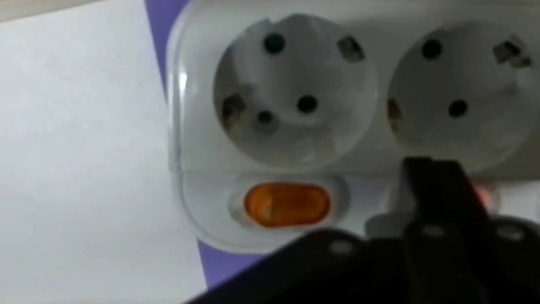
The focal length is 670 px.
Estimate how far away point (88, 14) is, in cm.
19.1
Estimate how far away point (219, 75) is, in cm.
15.9
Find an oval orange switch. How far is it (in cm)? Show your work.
Pixel: (285, 204)
Edges: (244, 205), (330, 205)
Span in pixels = 330 − 244 = 86 px
Actual span ≈ 2.2 cm
Depth = focal length × actual span ÷ span in pixels = 670 × 2.2 ÷ 86 = 17.1 cm
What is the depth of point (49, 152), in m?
0.204
